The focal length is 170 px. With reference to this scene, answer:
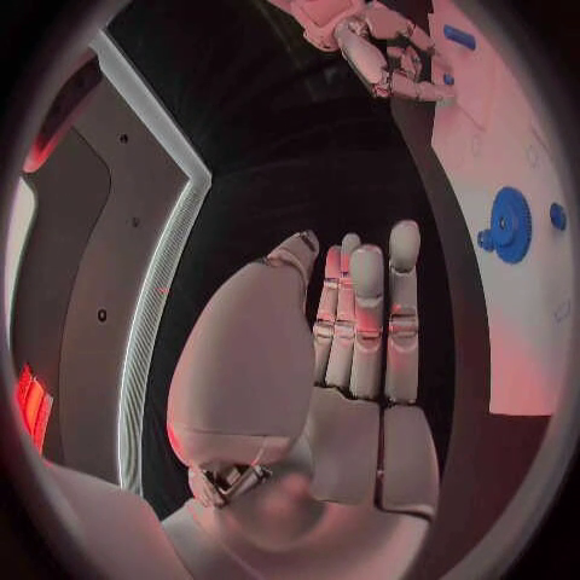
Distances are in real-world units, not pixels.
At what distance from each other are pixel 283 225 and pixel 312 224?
170mm

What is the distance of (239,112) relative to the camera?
826 mm

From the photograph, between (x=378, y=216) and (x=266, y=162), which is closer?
(x=378, y=216)

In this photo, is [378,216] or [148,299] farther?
[148,299]

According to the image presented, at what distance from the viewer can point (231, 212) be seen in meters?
1.130

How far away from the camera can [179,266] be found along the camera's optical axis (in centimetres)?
129.5

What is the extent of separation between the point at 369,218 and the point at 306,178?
0.443 metres

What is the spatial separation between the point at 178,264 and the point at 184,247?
140 millimetres

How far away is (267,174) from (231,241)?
1.526ft

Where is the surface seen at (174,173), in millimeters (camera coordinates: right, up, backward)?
(-1107, 888, -1161)

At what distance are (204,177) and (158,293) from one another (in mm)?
1010

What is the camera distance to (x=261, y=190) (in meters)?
1.039

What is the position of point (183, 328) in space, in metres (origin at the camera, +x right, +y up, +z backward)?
(-0.818, -0.229, -1.062)

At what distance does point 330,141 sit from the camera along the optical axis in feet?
2.819

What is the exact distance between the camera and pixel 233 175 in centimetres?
127.2

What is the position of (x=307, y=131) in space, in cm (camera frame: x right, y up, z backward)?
(10.6, 83.5, -87.1)

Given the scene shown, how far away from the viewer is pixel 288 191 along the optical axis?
3.037 feet

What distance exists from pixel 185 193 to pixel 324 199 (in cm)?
133.0

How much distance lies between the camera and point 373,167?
0.709 meters

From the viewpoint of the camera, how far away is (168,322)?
3.845 ft
